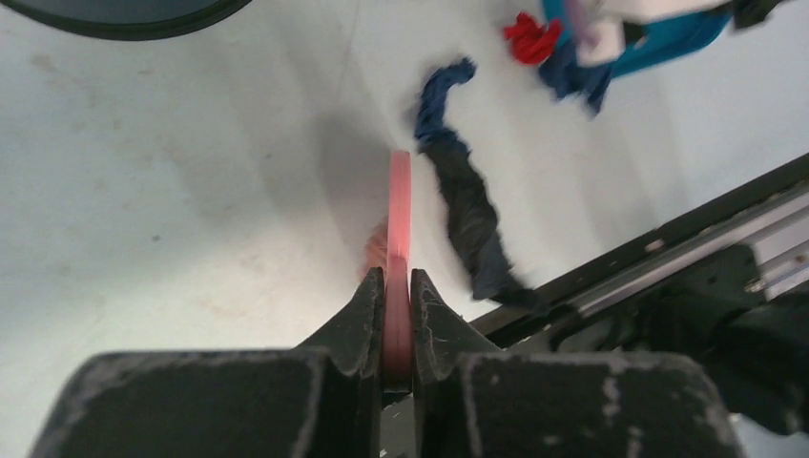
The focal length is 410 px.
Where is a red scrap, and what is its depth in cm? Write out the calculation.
Pixel: (531, 38)
Edge pixels: (503, 34), (554, 44)
Apparent size = sqrt((554 - 503)**2 + (44 - 34)**2) = 52 px
Real size ~ 3.7 cm
Depth = focal length * real size / apparent size = 410 * 3.7 / 52 = 29.2 cm
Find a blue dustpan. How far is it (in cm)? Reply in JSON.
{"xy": [681, 33], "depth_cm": 28.9}
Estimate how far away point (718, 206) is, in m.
0.36
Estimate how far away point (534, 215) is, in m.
0.32
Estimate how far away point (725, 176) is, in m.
0.35
